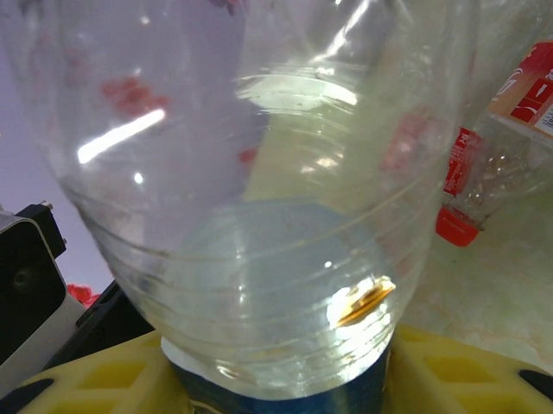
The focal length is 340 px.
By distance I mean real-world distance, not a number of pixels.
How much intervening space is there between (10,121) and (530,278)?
0.69 metres

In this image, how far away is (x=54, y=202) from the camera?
1.916ft

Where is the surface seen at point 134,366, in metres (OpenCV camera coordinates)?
(-0.031, 0.034, 0.071)

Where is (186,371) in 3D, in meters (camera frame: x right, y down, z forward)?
(-0.018, 0.032, 0.066)

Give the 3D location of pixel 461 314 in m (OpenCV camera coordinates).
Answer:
(0.136, 0.079, 0.248)

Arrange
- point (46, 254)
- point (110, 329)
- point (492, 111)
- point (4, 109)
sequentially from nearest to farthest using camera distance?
point (46, 254)
point (110, 329)
point (492, 111)
point (4, 109)

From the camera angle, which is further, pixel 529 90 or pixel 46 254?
pixel 529 90

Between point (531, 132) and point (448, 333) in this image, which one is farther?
point (448, 333)

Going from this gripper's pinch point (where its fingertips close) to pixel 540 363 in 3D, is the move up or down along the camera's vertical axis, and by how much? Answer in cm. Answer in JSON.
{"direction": "down", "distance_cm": 5.8}

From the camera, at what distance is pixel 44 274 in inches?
5.17

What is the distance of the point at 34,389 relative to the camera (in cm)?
6.1

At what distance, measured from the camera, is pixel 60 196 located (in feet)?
1.92

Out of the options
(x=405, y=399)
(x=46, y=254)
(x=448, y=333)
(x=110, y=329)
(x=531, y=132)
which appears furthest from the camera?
(x=448, y=333)

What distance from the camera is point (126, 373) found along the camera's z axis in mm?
71

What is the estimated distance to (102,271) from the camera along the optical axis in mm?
646

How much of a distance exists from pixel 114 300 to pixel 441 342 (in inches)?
5.73

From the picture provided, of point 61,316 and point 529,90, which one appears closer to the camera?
point 61,316

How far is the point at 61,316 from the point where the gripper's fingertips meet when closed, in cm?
11.0

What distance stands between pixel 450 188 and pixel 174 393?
0.23 m

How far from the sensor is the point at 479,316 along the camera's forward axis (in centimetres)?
23.7

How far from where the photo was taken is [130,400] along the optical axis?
57mm

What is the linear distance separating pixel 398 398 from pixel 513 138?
185 mm

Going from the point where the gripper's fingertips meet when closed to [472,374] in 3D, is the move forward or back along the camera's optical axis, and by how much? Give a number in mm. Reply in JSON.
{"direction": "back", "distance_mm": 24}

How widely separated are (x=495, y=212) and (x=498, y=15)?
0.17 m

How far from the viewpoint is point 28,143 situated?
546mm

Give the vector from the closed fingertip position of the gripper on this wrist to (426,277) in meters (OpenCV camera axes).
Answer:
(0.121, 0.022, 0.186)
